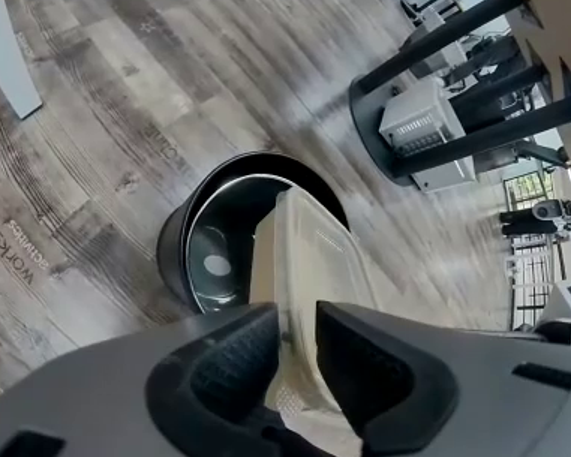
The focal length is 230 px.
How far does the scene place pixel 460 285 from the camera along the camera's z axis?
1.32 meters

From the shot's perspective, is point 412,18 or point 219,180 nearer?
point 219,180

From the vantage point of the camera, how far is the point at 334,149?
73.9 cm

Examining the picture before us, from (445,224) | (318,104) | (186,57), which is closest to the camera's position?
(186,57)

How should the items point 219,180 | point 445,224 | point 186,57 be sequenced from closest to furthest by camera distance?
point 219,180
point 186,57
point 445,224

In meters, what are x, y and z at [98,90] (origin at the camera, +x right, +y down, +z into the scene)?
(-0.406, -0.276, 0.358)

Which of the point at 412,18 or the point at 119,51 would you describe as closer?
the point at 119,51

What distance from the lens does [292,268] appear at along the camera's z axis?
0.12 meters

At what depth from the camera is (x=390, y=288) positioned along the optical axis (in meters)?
0.82

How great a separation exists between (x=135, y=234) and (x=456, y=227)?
1796 millimetres

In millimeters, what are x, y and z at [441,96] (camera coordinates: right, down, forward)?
(663, -544, 748)

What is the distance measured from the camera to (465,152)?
2.196 ft

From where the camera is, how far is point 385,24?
1444 millimetres

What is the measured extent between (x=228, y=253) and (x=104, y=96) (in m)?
0.43

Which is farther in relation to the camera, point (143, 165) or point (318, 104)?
point (318, 104)

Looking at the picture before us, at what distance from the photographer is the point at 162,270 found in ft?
1.31

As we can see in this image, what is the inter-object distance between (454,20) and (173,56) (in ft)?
3.15

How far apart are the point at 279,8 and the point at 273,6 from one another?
0.114 ft

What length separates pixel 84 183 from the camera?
34.9 cm

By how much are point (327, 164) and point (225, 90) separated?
379mm

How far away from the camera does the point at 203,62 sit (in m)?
0.50

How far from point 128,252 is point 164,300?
0.368 feet

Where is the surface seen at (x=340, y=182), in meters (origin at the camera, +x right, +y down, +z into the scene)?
(0.184, -0.152, 0.733)
